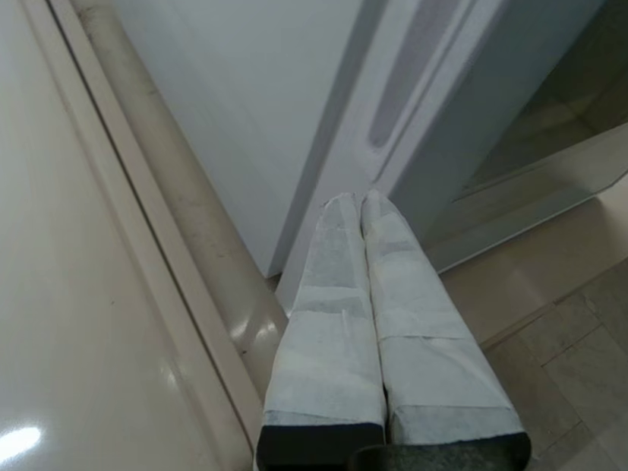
recessed slot handle pixel: (411, 61)
deeper of the spot at pixel (399, 166) and the spot at pixel (51, 346): the spot at pixel (51, 346)
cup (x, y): no cup in this image
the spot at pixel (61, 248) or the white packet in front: no white packet in this image
d(the spot at pixel (528, 372), the spot at pixel (424, 26)): 149.4 cm
